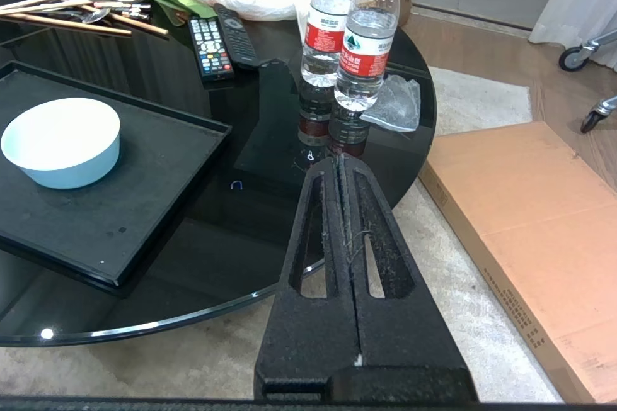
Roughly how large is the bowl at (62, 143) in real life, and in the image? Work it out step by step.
Real size ≈ 12.4 cm
Endpoints: (0, 143), (119, 143)
Size in pixels = 119 − 0 = 119 px
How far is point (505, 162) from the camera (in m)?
1.10
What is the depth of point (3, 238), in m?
0.40
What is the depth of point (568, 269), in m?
0.88
